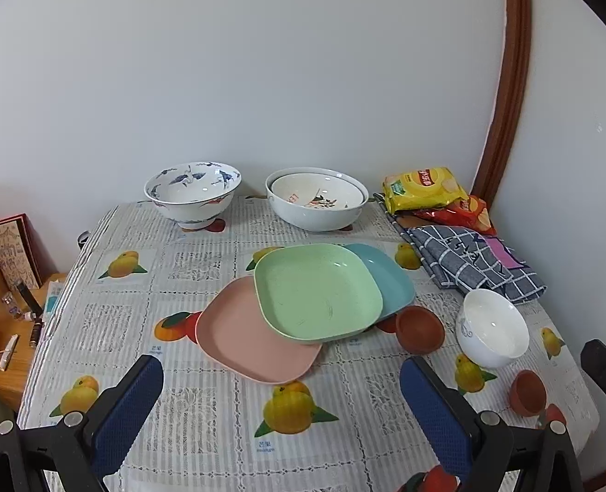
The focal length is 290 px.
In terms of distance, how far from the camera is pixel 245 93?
50.6 centimetres

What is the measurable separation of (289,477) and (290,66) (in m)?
0.647

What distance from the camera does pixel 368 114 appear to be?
0.579 metres

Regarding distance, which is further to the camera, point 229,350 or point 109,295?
point 109,295

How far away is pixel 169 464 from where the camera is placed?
7.39 inches

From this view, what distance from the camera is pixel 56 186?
48.5 cm

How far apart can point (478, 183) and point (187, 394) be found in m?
0.868

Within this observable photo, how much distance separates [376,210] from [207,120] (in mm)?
409

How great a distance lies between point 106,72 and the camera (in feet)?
1.301

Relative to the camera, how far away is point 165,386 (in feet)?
0.843

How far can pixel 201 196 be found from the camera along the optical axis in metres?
0.554

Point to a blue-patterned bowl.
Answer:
(192,195)

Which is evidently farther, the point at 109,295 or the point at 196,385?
the point at 109,295

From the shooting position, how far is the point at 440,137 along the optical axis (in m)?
0.637

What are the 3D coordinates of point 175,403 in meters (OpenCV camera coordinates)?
(-0.133, 0.163, 0.244)

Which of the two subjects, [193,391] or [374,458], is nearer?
[374,458]

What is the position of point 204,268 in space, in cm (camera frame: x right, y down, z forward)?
(-15.0, 3.2, 41.4)

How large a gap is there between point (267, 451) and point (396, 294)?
0.919ft
